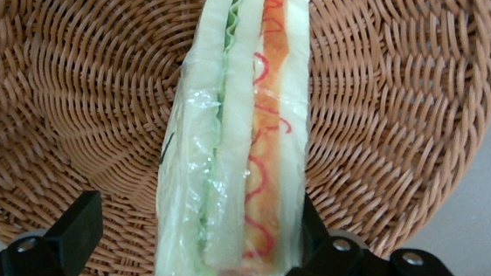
sensor-to-basket at (45, 51) distance (m): 0.202
Image vertical correction to aim the jaws at the basket at (45, 51): up
the basket at (45, 51) left-right relation to gripper: left
